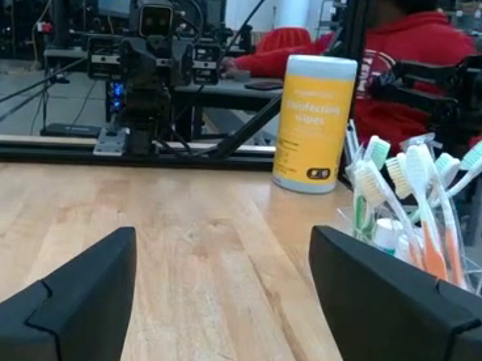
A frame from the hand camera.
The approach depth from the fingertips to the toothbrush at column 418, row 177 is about 7 inches.
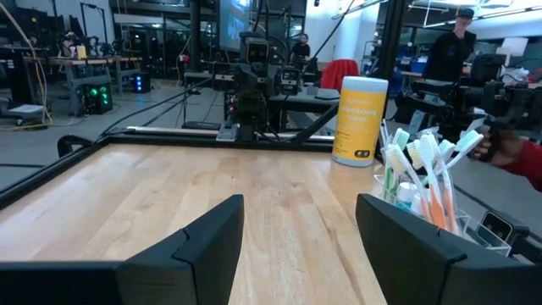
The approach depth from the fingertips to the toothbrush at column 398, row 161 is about 8 inches.
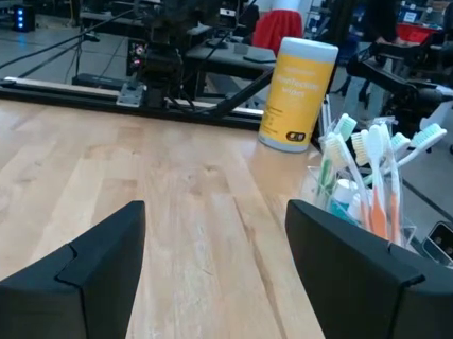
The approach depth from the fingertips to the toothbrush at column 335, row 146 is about 8 inches.
